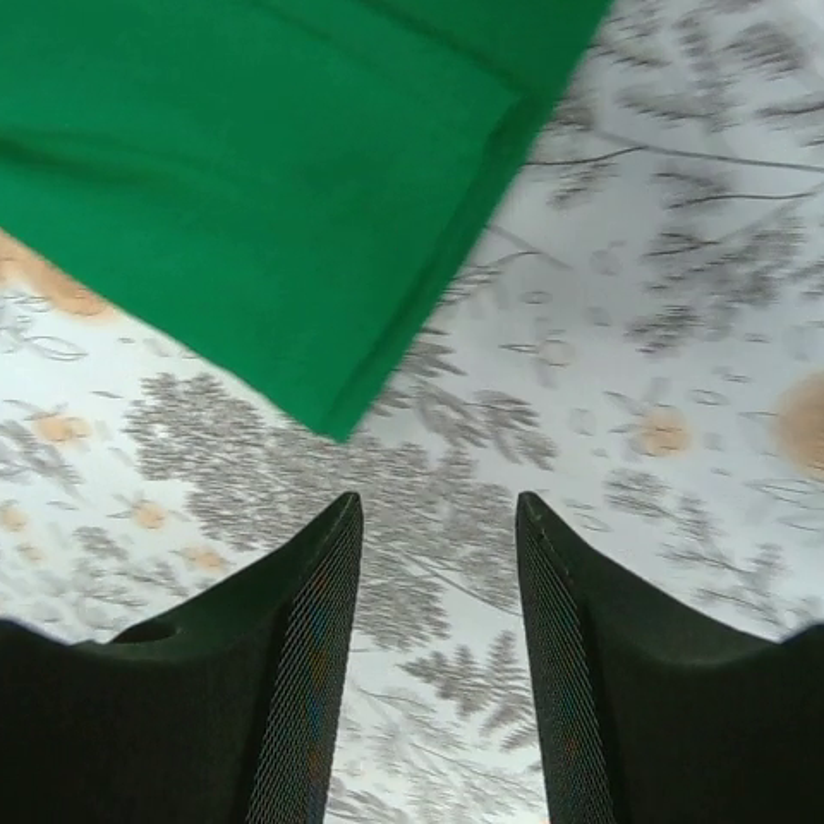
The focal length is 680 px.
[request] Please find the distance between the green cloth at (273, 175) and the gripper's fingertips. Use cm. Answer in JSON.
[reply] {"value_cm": 9.9}
